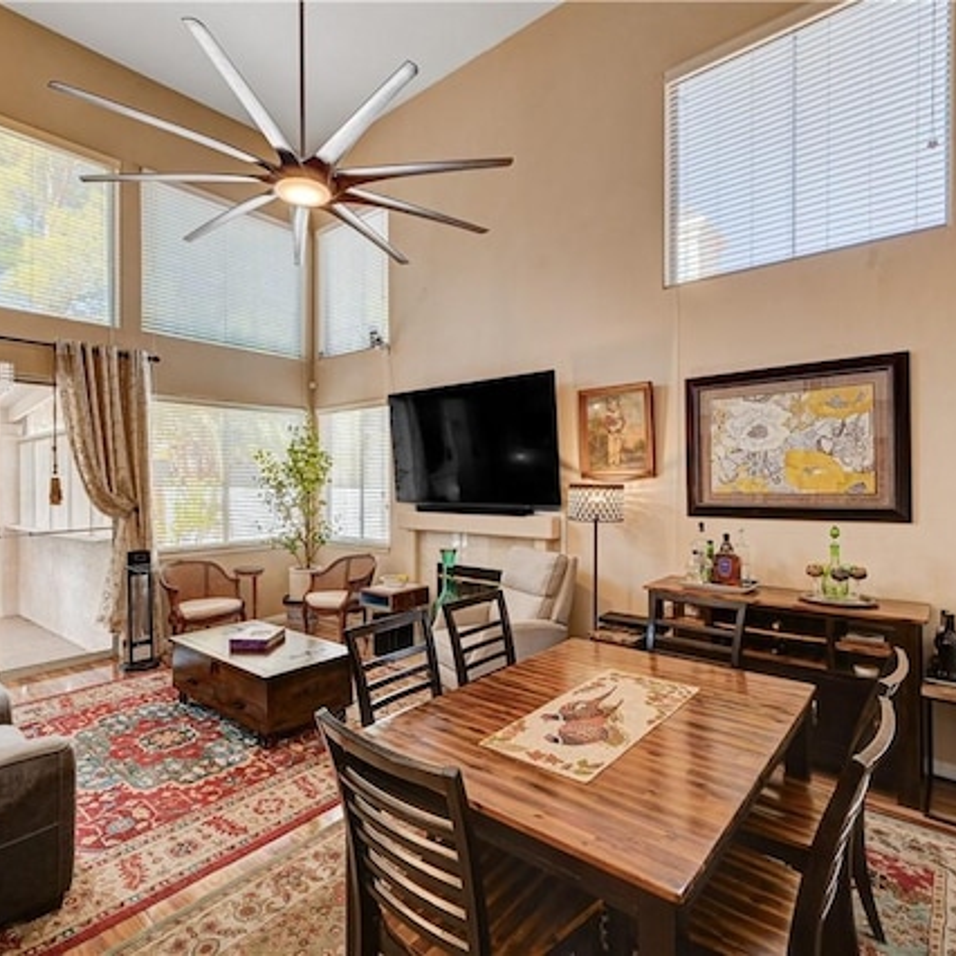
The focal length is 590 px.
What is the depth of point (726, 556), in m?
3.350
